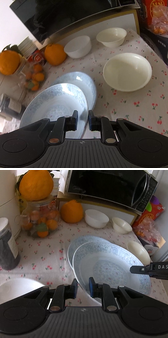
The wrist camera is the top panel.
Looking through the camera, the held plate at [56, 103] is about 186 millimetres away.
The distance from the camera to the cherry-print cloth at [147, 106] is 168 millimetres.
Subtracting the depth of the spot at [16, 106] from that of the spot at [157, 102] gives -132 millimetres.
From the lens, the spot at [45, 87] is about 339 millimetres away.
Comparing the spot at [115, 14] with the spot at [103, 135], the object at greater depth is the spot at [115, 14].
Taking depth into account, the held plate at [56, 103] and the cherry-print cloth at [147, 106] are 190 millimetres apart.
